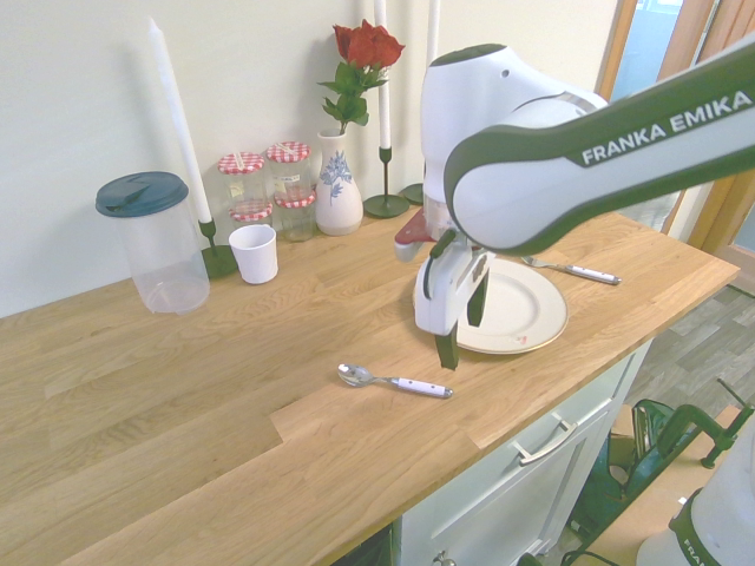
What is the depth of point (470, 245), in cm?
48.6
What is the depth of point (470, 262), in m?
0.507
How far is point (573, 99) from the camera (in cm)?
36.5
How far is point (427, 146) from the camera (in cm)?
43.8
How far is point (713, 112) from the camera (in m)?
0.244
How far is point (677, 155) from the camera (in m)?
0.263
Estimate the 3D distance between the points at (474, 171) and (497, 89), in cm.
11.1
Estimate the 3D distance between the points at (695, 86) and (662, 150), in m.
0.035
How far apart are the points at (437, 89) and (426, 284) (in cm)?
17.5
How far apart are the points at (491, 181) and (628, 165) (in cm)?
8.2
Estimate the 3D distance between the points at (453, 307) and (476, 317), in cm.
15.9
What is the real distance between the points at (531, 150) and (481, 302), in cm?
33.2
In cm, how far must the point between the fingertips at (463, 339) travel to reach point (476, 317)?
4.0
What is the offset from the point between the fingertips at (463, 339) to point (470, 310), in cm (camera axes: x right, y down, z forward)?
1.3, -3.6, 2.0
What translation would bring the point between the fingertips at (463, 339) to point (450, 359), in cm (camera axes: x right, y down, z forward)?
-2.3, 2.0, -4.0
